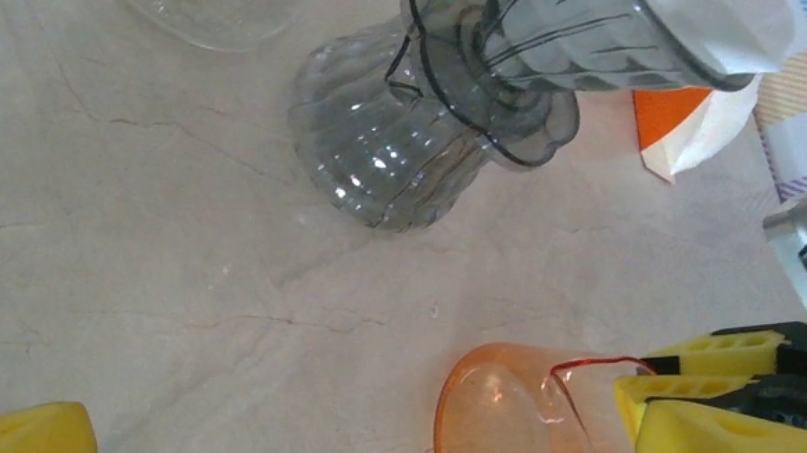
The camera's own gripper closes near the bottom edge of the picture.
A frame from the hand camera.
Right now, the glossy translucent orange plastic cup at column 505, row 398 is 23.5cm from the gripper tips.
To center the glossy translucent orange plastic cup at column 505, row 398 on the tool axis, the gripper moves 8.1cm to the right and 14.8cm down.
